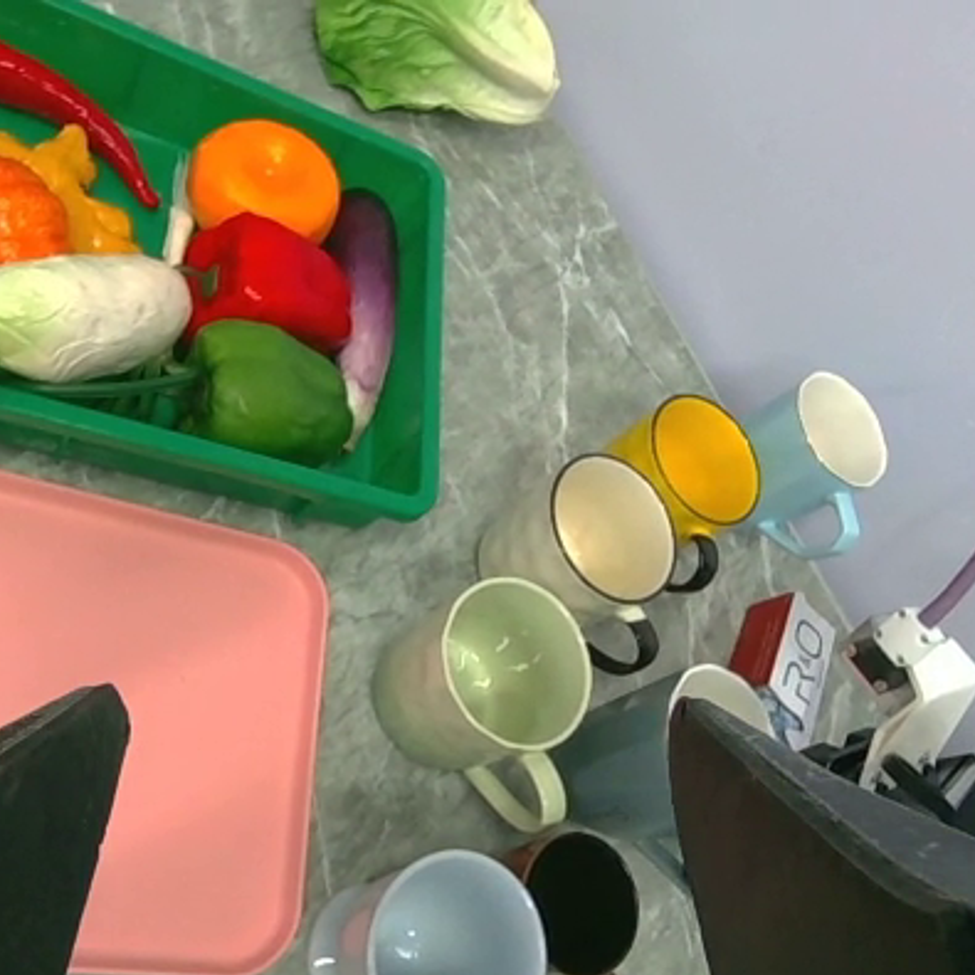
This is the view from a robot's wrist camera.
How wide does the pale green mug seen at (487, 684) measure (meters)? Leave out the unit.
0.095

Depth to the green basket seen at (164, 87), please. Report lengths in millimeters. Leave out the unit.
536

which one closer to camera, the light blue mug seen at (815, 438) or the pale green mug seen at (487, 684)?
pale green mug

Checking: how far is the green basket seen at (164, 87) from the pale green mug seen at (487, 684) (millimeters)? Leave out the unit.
382

